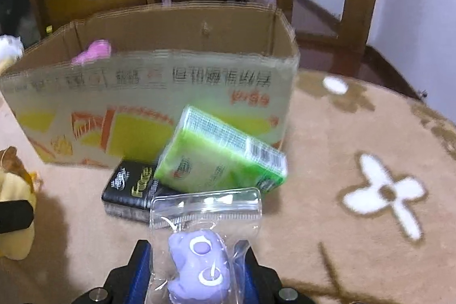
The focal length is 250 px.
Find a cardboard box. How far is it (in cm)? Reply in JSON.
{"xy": [226, 60], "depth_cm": 12.2}
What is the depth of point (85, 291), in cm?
15.5
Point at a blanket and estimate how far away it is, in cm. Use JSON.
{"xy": [390, 215], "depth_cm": 16.5}
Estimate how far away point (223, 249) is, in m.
0.109
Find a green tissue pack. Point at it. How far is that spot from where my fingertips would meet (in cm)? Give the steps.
Where the fingertips would meet: at (195, 252), depth ≈ 12.9 cm
Green tissue pack: at (208, 155), depth ≈ 14.5 cm
Ahead = object depth − fingertip depth = 14.5 − 12.9 = 1.6 cm
Right of the fingertips ≈ 0.8 cm
Down from the fingertips ≈ -5.3 cm
Distance = √(ahead² + right² + down²) = √(1.6² + 0.8² + (-5.3)²) = 5.6 cm
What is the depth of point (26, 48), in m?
1.266
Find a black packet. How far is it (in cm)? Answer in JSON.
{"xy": [129, 193], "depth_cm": 18.1}
